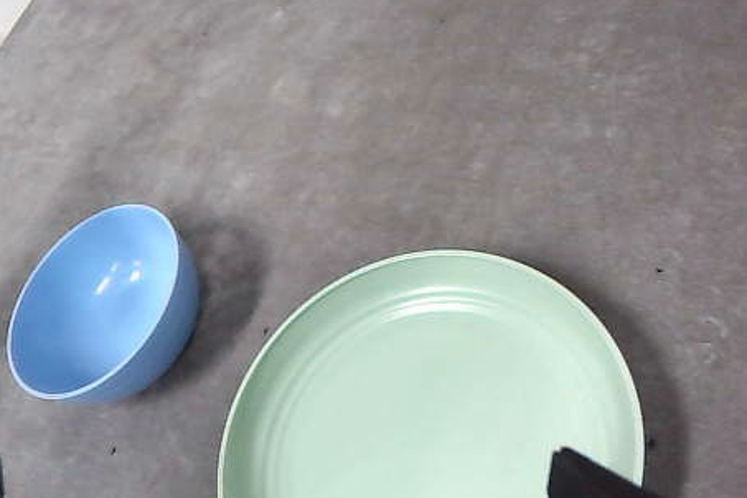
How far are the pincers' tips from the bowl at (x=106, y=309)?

0.406 m

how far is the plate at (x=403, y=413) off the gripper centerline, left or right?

0.063 m right

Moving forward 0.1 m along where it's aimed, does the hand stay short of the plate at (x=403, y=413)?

Yes

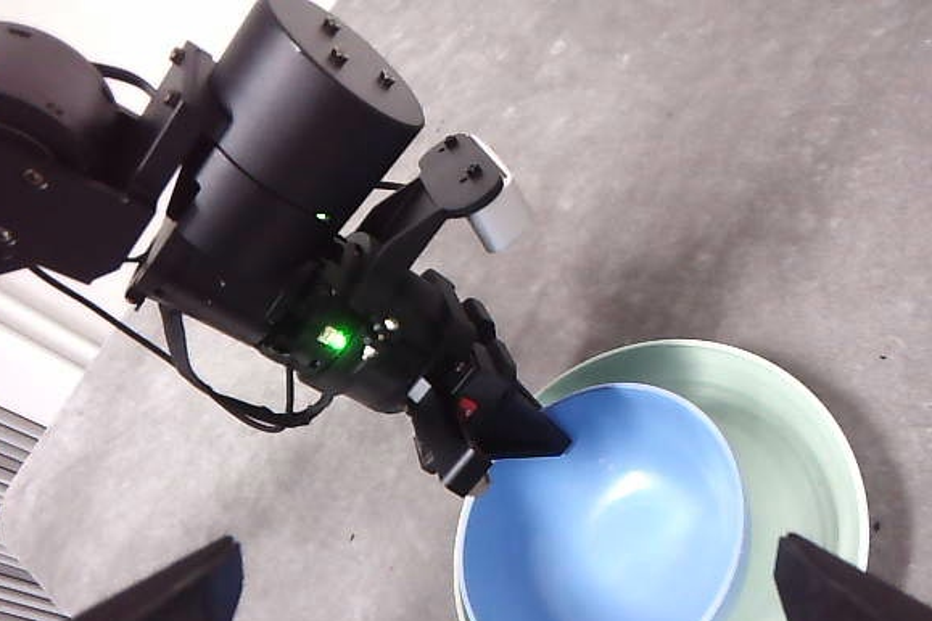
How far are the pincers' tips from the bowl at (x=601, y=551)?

0.235 m

